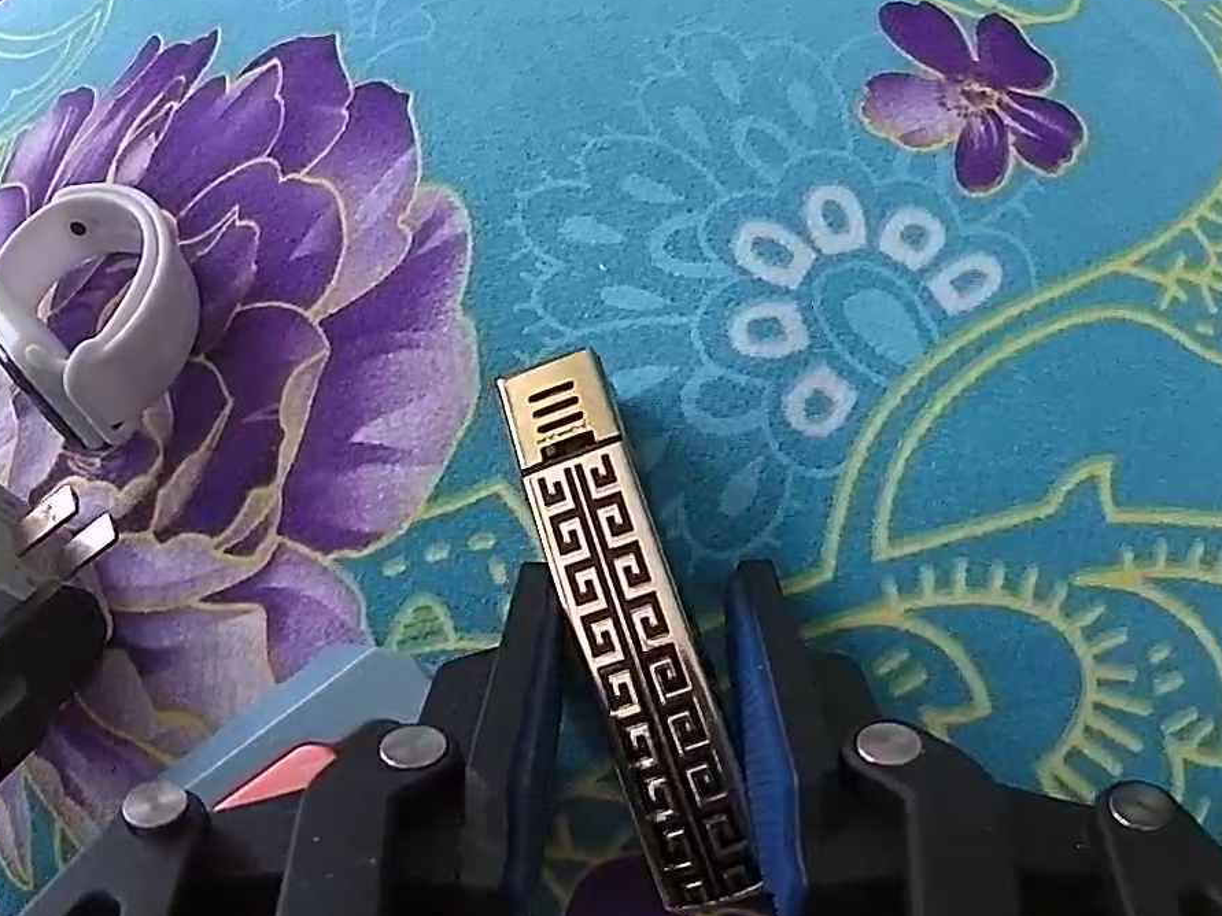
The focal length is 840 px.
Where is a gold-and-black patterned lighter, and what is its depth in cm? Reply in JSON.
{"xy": [628, 624], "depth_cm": 10.4}
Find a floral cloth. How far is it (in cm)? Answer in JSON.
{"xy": [776, 89], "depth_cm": 15.4}
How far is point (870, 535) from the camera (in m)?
0.121
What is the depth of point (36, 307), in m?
0.157
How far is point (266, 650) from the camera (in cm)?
12.6
